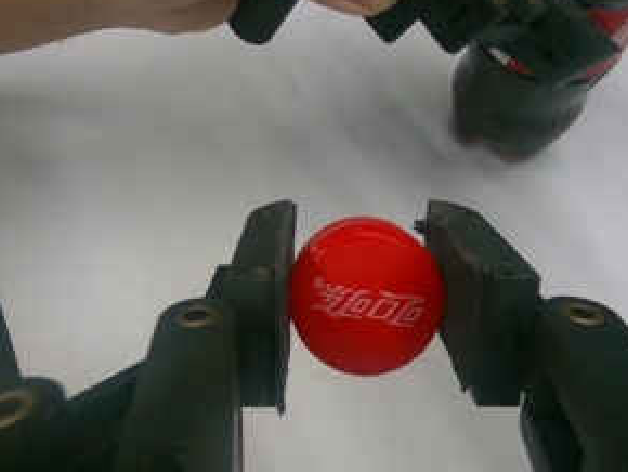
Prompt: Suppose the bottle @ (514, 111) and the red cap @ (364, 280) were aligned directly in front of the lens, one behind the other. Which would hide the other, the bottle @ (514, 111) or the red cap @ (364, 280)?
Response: The red cap.

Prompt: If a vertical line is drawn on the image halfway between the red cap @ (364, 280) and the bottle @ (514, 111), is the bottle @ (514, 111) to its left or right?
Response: Right.

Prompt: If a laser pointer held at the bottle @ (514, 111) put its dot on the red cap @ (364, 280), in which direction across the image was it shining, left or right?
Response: Left.

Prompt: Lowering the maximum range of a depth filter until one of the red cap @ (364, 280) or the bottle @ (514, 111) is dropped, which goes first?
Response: The bottle.

